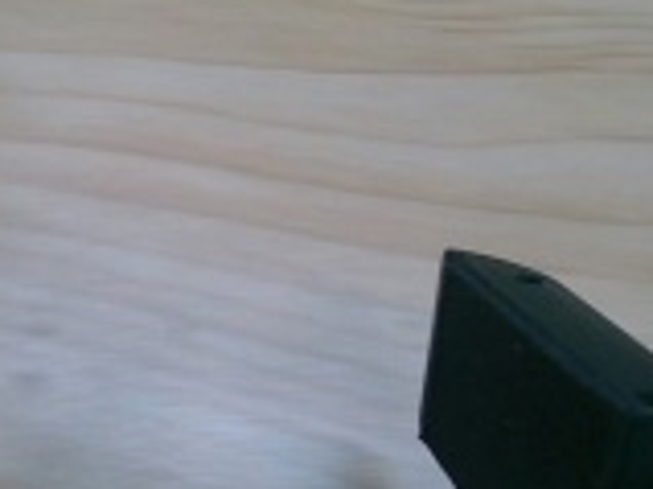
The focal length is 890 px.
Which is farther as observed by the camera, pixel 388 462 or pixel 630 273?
pixel 630 273

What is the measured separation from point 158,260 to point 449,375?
0.051 m

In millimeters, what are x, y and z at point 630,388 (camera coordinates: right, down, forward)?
(24, 12, 78)

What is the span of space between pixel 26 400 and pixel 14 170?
0.040 metres

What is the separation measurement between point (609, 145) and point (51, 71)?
94 millimetres

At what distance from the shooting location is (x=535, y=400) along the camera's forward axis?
0.086 m

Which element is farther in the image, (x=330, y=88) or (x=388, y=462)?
(x=330, y=88)

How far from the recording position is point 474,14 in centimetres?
17.4

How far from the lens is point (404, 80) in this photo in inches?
6.38

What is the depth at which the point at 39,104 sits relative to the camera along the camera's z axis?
0.146 m

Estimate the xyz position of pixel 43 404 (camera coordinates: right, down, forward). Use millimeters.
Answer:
(-39, 22, 117)

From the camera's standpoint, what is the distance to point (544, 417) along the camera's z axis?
0.084m

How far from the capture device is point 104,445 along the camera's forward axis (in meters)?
0.115

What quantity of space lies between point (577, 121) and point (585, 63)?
0.56 inches

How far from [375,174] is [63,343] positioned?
0.058m

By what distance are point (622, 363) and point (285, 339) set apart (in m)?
0.056

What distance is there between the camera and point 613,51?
17.4cm

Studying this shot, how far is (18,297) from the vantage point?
125 mm

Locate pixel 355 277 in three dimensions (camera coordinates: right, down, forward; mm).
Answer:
(4, 5, 138)

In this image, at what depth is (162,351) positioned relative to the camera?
125 millimetres
